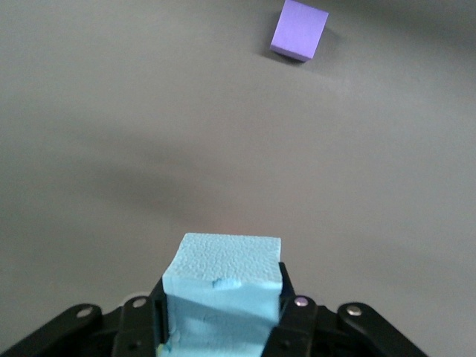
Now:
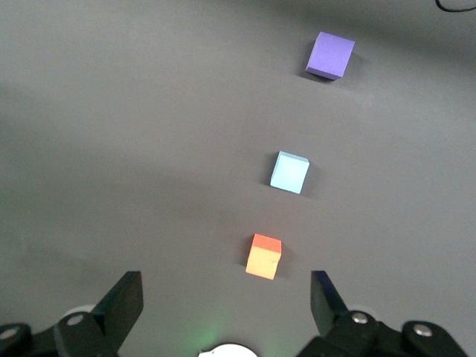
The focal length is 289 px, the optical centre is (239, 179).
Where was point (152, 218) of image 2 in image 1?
[93, 224]
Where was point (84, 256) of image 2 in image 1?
[14, 268]
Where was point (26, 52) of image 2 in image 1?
out of view
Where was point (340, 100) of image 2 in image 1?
[311, 86]
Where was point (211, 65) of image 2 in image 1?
[154, 39]
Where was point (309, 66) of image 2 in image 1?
[273, 44]
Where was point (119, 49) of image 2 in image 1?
[34, 15]
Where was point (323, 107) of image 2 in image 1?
[291, 95]
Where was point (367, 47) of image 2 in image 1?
[344, 21]
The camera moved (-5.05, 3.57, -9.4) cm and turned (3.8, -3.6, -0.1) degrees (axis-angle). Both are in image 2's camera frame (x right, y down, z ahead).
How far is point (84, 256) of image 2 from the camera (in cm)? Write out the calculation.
In image 1: (14, 268)
Lens distortion: small
Without the rotation = (14, 268) rotated by (-3.8, 3.6, 0.1) degrees = (37, 284)
Parallax in x = 37 - 84 = -47 px
Pixels from centre = 37 - 239 = -202 px
Depth = (focal length × move right - pixels from centre × move ahead) / parallax = (289 × (-5.05) - (-202) × (-9.4)) / (-47) = (-1459.45 - 1898.8) / (-47) = -3358.25 / (-47) = 71.5 cm
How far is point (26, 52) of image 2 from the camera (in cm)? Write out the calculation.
In image 1: out of view, so can't triangulate
Depth ≈ 61.6 cm
